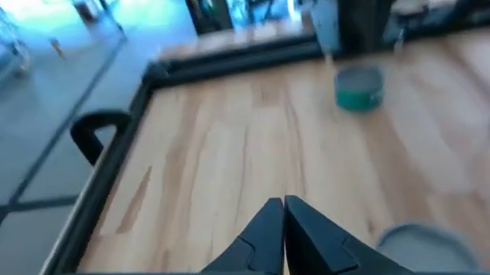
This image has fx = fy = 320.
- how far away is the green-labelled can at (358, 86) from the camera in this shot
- Approximately 0.406 meters.
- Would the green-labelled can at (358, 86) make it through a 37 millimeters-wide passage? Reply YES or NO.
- NO.
